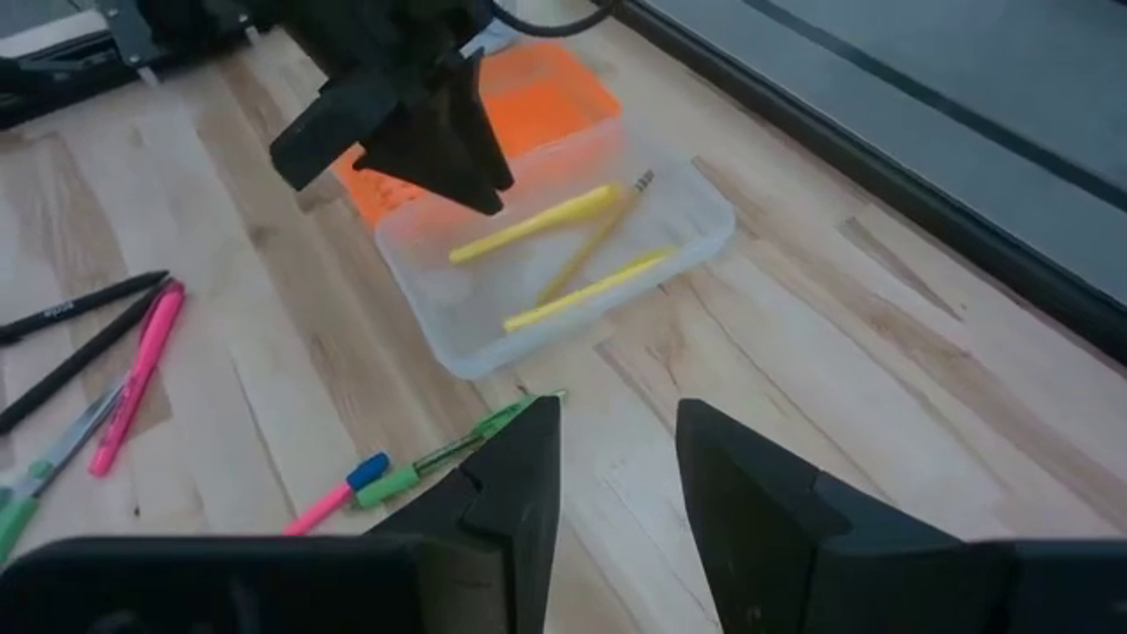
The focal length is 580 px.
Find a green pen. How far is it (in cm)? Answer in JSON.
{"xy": [400, 481], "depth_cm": 32.2}
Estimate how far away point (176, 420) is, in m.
0.36
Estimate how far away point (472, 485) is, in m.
0.07
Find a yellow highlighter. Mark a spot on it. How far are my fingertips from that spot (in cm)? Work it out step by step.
Where the fingertips would meet: at (622, 419), depth ~ 10.9 cm
Yellow highlighter: at (585, 205), depth ~ 42.3 cm
Forward = object depth - fingertip depth = 42.3 - 10.9 = 31.4 cm
Right of the fingertips ~ 0.4 cm
Down from the fingertips ~ -10.4 cm
Distance = sqrt(forward**2 + right**2 + down**2) = sqrt(31.4**2 + 0.4**2 + (-10.4)**2) = 33.1 cm
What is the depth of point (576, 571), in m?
0.30
